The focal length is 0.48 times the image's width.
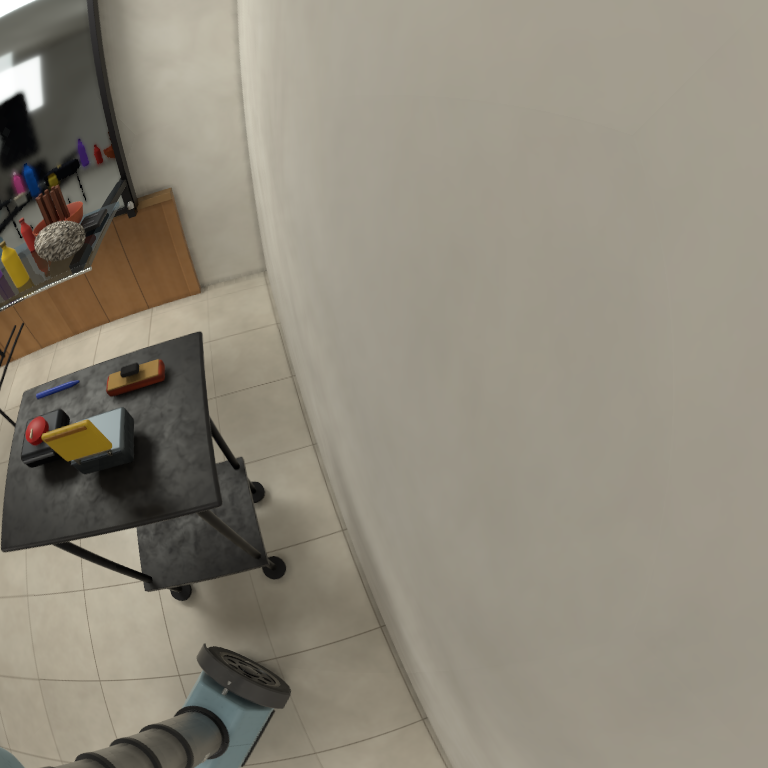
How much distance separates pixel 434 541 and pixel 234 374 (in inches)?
74.94

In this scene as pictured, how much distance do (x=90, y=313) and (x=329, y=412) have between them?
244.5 centimetres

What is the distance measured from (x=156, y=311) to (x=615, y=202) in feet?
9.302

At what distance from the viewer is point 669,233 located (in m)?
0.063

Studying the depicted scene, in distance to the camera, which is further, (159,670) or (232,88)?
(232,88)

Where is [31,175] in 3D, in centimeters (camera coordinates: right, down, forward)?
(-198.4, -117.4, 113.8)

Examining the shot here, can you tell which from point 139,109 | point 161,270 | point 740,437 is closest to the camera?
point 740,437

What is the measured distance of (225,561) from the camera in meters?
1.096

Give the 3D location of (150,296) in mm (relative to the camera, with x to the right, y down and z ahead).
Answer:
(-1680, -630, 2231)

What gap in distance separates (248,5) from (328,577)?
2.133m

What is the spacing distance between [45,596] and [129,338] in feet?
5.713

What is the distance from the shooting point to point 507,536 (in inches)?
7.10

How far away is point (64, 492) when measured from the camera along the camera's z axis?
56.0 cm

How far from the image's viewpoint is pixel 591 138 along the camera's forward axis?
0.073 meters

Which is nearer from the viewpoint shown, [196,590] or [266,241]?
[196,590]

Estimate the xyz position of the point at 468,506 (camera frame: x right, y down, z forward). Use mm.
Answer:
(54, 78, 222)

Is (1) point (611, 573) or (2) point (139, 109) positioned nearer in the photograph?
(1) point (611, 573)

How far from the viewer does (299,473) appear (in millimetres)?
1652

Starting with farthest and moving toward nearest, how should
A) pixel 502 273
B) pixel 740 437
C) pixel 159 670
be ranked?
1. pixel 159 670
2. pixel 502 273
3. pixel 740 437

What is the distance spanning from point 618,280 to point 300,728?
1.662 meters

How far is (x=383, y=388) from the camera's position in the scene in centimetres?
34.0

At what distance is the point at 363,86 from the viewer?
0.188 metres

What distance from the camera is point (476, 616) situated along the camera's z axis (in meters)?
0.255
